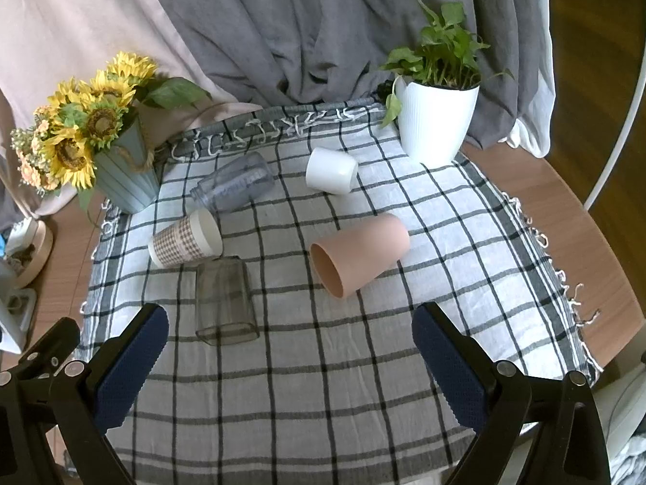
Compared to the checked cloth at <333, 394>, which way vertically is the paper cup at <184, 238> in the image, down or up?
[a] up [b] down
[a]
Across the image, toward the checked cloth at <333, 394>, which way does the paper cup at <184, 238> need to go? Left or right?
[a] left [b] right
[b]
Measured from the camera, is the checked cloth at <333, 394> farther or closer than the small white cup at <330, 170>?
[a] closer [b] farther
[a]
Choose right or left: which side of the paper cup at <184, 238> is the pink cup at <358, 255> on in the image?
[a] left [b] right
[b]
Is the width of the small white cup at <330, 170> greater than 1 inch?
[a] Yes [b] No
[a]
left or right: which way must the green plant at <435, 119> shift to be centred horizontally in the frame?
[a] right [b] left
[b]
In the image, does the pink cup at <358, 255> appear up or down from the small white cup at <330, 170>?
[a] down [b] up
[a]
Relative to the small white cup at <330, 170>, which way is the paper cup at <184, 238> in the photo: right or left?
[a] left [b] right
[a]
